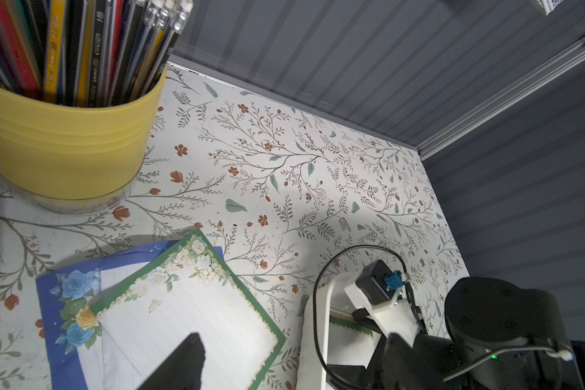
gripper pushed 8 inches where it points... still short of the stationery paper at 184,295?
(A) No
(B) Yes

(A) No

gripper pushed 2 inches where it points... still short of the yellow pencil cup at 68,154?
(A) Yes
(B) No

(A) Yes

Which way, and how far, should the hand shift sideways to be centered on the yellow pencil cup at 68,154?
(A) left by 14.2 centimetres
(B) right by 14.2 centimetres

(A) left by 14.2 centimetres

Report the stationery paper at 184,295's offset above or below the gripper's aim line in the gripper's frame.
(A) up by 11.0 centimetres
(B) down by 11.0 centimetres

(B) down by 11.0 centimetres

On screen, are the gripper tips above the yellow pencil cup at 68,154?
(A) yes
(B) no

(B) no

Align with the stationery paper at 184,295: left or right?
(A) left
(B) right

(A) left

